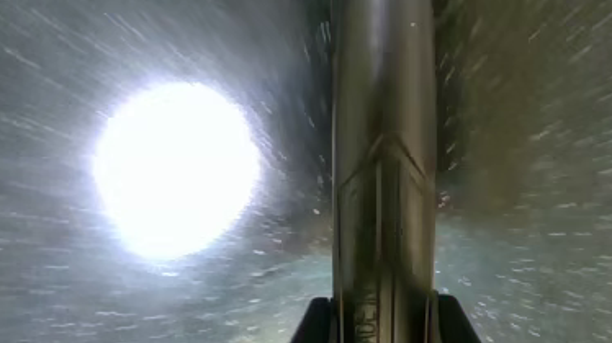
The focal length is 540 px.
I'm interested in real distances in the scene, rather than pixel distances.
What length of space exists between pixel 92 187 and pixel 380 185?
0.231ft

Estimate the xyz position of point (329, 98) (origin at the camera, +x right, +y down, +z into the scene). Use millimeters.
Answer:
(5, -15, 112)

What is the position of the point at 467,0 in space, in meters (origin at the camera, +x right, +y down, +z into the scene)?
(0.032, -0.034, 0.102)

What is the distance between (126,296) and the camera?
0.133 metres

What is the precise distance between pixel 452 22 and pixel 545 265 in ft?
0.197

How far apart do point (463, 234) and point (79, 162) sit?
85mm

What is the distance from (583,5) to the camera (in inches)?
3.92

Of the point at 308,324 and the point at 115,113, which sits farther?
the point at 115,113

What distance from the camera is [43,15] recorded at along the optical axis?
4.51 inches

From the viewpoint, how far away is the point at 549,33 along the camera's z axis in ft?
0.335

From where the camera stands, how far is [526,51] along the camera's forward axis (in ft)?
0.340

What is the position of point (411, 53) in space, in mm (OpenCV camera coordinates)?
(17, -19, 83)

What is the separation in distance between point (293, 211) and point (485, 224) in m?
0.043

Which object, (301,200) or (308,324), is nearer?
(308,324)

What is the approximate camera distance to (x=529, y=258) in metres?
0.118

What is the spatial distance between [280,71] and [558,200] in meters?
0.067

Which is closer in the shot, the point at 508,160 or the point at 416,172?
the point at 416,172

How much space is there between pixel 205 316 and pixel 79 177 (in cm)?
4.2

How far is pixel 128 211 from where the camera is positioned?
0.413 feet

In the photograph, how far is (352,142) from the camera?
0.283 feet

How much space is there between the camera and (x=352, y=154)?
86 mm
